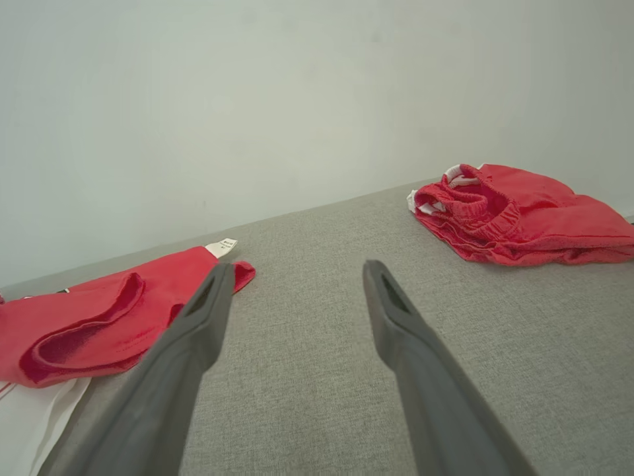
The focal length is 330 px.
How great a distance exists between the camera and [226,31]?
1.764 ft

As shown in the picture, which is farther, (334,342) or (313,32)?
(313,32)

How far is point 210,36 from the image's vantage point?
0.54m

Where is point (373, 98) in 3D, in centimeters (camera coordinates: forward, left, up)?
(59.9, -10.1, 24.9)

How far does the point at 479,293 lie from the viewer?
25.2 cm

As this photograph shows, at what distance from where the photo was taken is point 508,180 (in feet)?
1.18

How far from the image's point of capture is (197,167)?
2.025 feet

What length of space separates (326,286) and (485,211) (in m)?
0.15

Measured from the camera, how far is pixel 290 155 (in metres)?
0.62

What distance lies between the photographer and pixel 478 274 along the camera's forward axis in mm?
271

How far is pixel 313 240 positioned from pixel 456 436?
0.32 metres

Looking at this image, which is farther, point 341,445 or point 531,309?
point 531,309

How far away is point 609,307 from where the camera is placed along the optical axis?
221 millimetres

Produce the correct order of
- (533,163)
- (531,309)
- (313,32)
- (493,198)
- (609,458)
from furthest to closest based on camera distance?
(533,163), (313,32), (493,198), (531,309), (609,458)

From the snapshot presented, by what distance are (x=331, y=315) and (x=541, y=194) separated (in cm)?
24.1

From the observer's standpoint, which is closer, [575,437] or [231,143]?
[575,437]

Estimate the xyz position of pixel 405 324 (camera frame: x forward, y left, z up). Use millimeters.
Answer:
(85, -24, -23)

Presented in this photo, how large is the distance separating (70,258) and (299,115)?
1.839 ft

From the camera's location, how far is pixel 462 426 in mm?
59

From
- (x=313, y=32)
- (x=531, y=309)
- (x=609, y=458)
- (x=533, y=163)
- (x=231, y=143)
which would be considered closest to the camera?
(x=609, y=458)

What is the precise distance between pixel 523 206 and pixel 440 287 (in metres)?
0.11

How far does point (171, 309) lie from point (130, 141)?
0.44 meters

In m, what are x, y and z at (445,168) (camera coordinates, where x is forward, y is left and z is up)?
(0.662, -0.256, 0.138)
